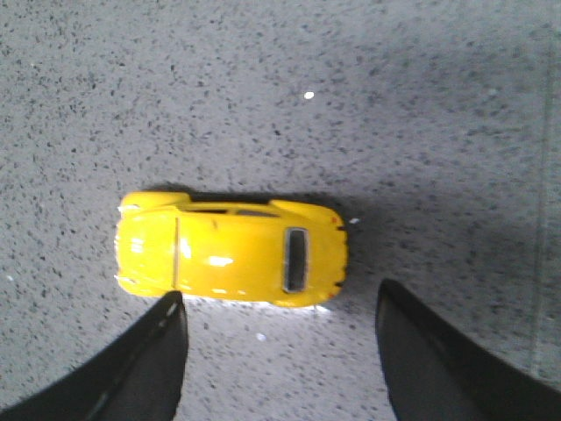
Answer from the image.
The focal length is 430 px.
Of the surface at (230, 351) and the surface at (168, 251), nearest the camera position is the surface at (168, 251).
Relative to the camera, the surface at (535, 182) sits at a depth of 19.1 centimetres.
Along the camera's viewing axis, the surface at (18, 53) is 22.4 centimetres out.
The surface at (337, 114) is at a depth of 20.3 centimetres.
